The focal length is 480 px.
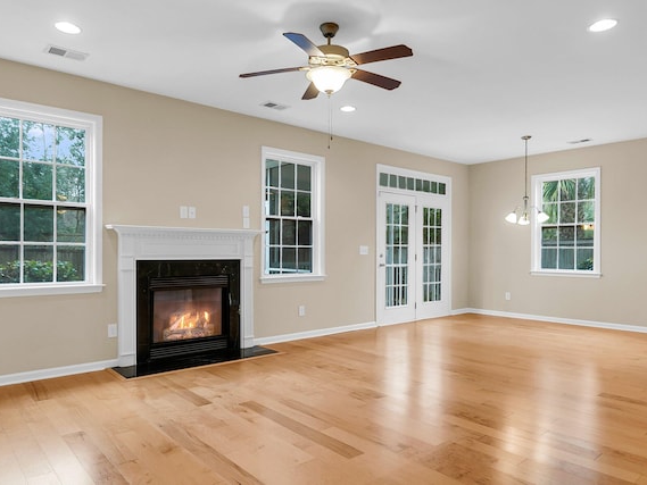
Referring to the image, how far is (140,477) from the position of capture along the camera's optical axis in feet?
7.81

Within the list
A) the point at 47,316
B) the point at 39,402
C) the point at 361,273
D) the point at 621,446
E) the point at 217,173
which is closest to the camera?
the point at 621,446

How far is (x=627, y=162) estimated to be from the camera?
6881 mm

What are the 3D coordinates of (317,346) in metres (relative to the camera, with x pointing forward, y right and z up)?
(5.55, -0.07, -1.21)

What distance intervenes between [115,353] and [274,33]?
3.22 meters

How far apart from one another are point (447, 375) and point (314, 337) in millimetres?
2122

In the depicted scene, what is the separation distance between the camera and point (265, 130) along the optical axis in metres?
5.74

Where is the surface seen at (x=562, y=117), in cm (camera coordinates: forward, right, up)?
(567, 279, 146)

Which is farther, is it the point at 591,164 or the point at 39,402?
the point at 591,164

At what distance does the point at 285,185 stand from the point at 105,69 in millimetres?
2499

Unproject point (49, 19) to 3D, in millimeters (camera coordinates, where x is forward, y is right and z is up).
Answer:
(3258, -1894, 1539)

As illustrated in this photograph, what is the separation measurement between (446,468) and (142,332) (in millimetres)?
3190

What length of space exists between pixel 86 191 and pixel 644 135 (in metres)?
6.97

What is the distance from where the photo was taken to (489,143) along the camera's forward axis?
7044 mm

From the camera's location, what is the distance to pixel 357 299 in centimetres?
679

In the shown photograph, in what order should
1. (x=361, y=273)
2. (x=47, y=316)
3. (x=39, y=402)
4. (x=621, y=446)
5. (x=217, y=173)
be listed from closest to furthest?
(x=621, y=446) < (x=39, y=402) < (x=47, y=316) < (x=217, y=173) < (x=361, y=273)

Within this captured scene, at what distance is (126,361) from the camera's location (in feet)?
14.8

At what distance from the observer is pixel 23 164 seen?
13.5ft

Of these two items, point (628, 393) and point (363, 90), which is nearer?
point (628, 393)

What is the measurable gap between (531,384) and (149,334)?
11.6 ft

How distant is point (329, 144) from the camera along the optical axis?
645 centimetres

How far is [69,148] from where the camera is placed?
4.38 m

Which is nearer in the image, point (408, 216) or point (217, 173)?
point (217, 173)
